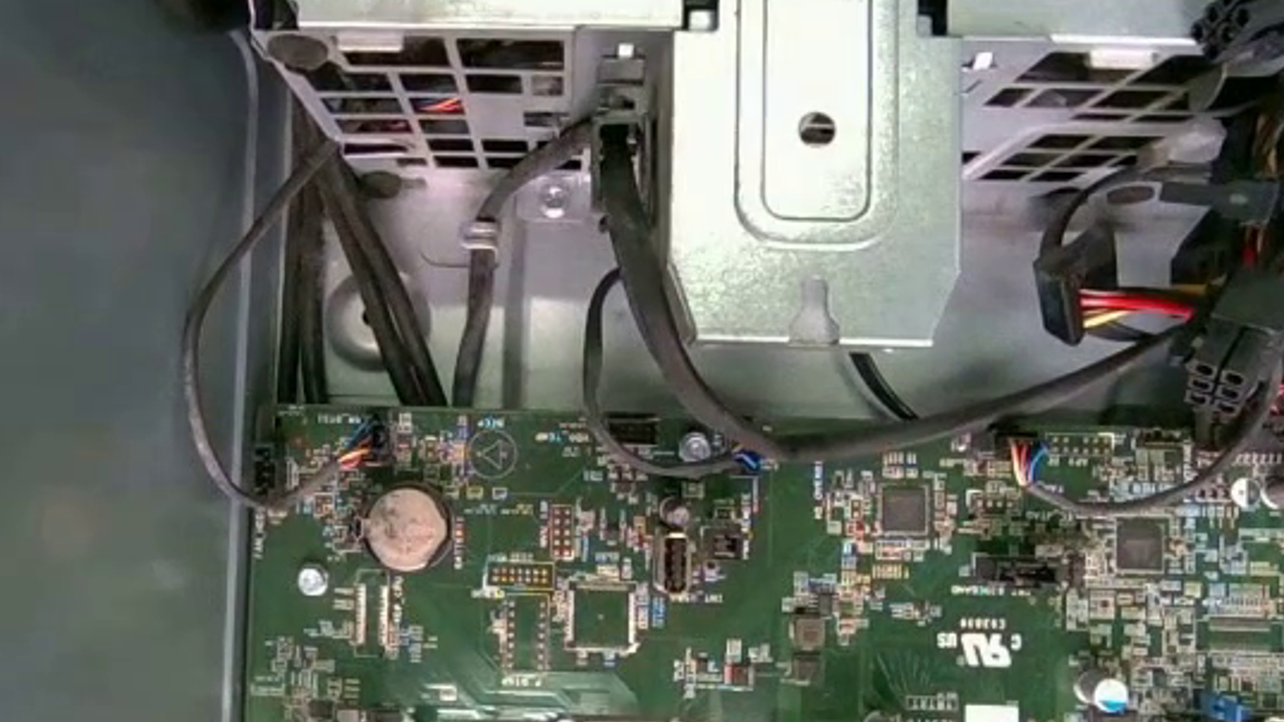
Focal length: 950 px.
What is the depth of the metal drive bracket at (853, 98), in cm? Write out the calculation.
Real size ≈ 4.7 cm
Edge pixels: (673, 98), (957, 98)
Apparent size = 957 - 673 = 284 px
Distance from the camera = focal length * real size / apparent size = 950 * 4.7 / 284 = 15.7 cm
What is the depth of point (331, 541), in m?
0.238
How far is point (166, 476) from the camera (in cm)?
19.4
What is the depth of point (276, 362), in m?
0.252
